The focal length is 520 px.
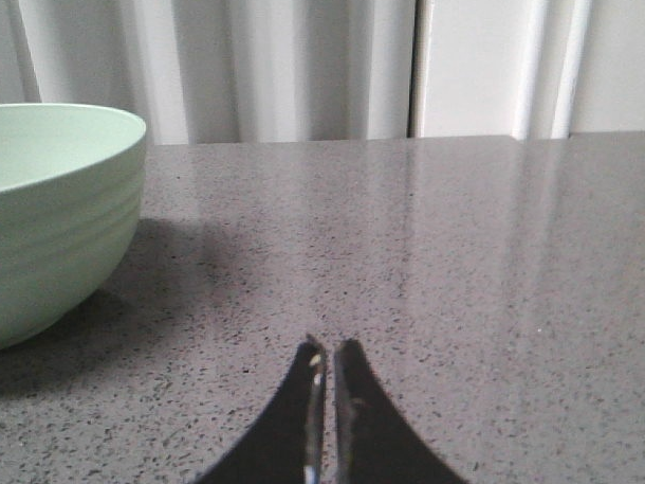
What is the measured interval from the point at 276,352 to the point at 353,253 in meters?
0.119

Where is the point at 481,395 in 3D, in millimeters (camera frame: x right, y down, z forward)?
(71, 68, 233)

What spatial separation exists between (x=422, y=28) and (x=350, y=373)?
23.02 inches

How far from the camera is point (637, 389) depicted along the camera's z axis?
0.771ft

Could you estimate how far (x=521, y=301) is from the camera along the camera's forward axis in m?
0.303

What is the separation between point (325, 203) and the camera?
451mm

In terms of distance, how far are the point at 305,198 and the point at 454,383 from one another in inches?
10.10

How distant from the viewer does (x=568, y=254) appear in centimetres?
35.5

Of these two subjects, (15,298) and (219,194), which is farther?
(219,194)

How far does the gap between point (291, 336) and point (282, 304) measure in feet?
0.106

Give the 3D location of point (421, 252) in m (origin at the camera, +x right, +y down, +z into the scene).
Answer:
(0.069, 0.007, 0.363)

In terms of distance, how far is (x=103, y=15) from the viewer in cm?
58.5

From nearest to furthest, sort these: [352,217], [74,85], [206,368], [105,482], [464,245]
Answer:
[105,482], [206,368], [464,245], [352,217], [74,85]

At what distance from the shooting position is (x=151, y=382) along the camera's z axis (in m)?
0.245

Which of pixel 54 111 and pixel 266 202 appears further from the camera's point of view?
pixel 266 202

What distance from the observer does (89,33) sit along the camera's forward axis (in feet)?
1.924

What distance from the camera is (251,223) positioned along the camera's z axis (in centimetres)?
41.3

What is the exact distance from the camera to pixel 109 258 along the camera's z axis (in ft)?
0.876

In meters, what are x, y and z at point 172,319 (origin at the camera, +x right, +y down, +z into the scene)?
(-0.084, 0.043, 0.293)

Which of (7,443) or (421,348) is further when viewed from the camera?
(421,348)

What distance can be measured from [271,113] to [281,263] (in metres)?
0.341

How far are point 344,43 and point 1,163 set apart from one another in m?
0.405

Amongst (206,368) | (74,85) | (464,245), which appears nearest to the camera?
(206,368)
